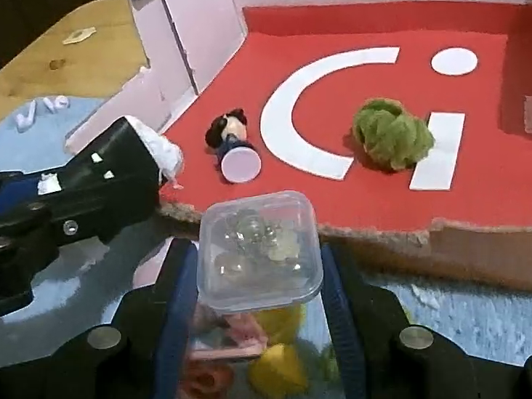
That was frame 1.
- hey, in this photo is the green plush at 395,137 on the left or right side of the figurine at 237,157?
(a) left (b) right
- b
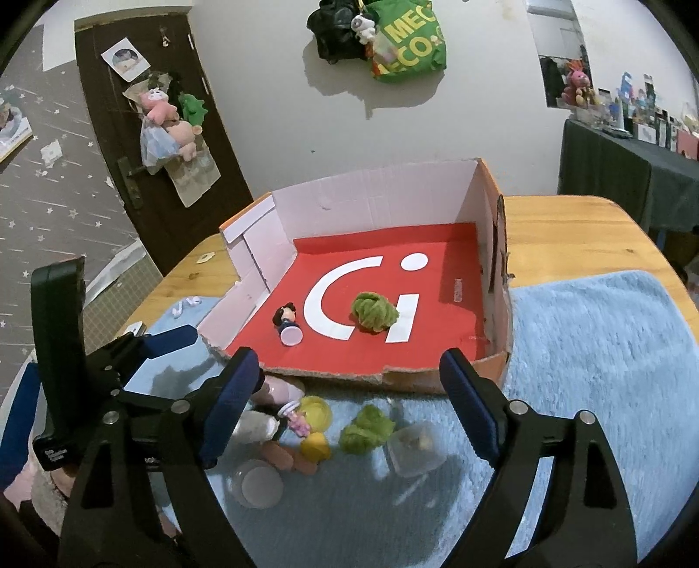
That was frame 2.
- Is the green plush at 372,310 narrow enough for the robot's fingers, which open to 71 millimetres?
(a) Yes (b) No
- a
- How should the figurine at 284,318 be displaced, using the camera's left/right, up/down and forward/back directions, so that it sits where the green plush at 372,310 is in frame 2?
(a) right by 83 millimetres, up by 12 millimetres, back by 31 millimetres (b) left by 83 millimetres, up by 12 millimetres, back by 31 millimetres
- a
